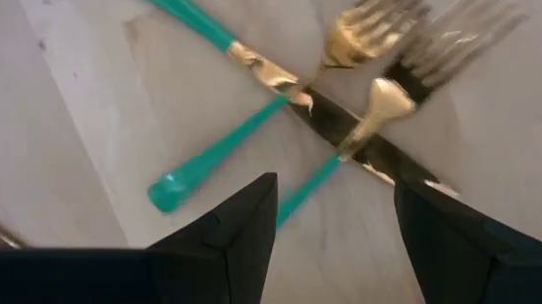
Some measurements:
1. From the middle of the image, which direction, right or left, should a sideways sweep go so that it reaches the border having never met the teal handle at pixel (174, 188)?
right
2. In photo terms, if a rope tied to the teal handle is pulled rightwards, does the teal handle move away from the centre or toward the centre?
toward the centre
